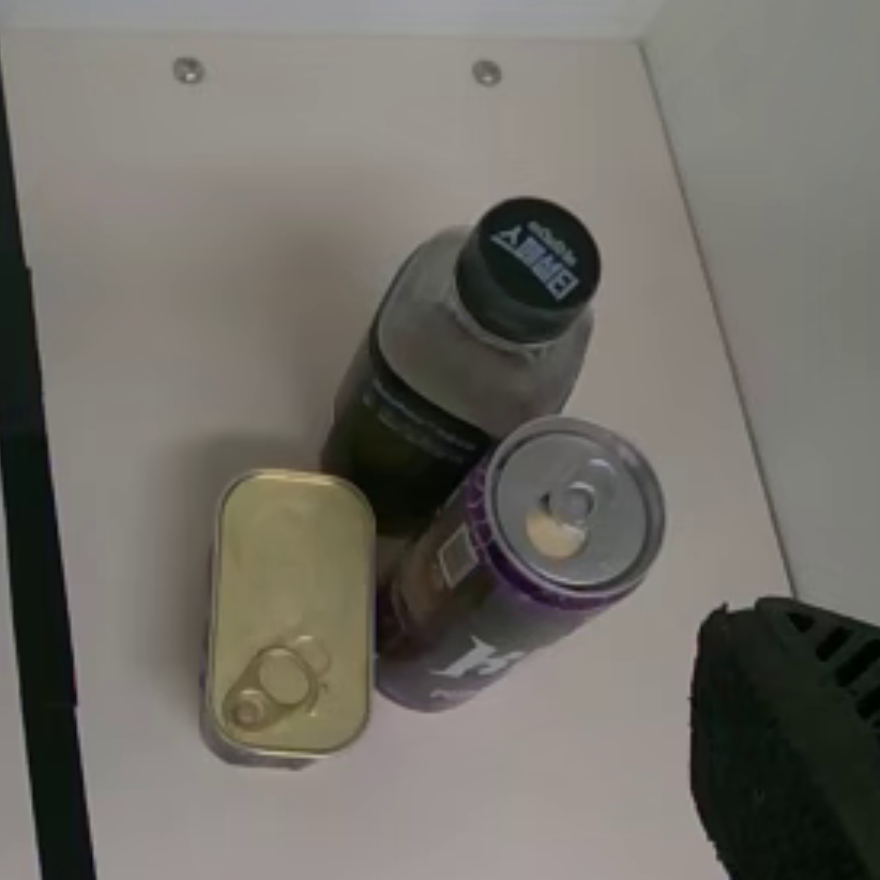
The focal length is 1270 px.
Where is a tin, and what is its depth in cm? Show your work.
Pixel: (290, 615)
Opposite edges: (285, 763), (297, 471)
Span in the image = √((297 - 285)² + (763 - 471)²) = 292 px
Real span ≈ 10.3 cm
Depth = focal length × real span / span in the image = 1270 × 10.3 / 292 = 44.8 cm
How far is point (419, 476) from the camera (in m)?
0.43
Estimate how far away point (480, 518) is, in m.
0.35
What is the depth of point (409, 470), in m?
0.43
